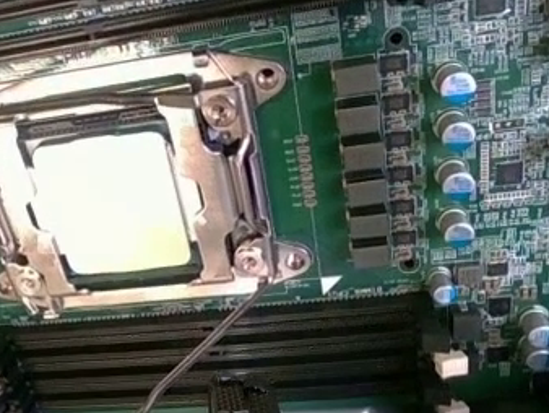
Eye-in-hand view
The estimated depth of the point at (57,376) from the camera is 21.4cm.
The estimated depth of the point at (233,321) from the camera is 18.1cm.
The estimated depth of the point at (288,311) from the camera is 19.7cm.
The estimated depth of the point at (242,269) from the camera is 18.6cm.
The estimated depth of the point at (479,220) from the camera is 18.5cm.
